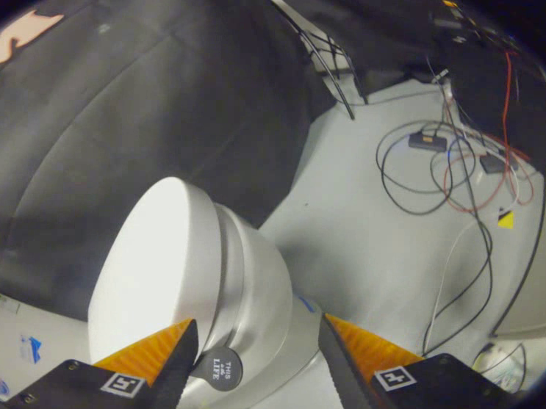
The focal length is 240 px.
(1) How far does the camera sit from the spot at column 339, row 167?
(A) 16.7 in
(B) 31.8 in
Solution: (B)
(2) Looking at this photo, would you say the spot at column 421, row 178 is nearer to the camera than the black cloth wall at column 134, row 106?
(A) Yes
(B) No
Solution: (B)
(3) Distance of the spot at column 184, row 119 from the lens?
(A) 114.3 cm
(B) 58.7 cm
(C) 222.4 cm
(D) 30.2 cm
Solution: (B)
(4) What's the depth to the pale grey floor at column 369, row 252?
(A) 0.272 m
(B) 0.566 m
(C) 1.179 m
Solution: (B)
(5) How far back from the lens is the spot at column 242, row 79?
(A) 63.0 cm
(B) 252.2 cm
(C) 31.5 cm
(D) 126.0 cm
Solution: (A)
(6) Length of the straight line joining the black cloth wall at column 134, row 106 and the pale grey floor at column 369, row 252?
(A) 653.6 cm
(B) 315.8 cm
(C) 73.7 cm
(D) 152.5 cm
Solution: (C)
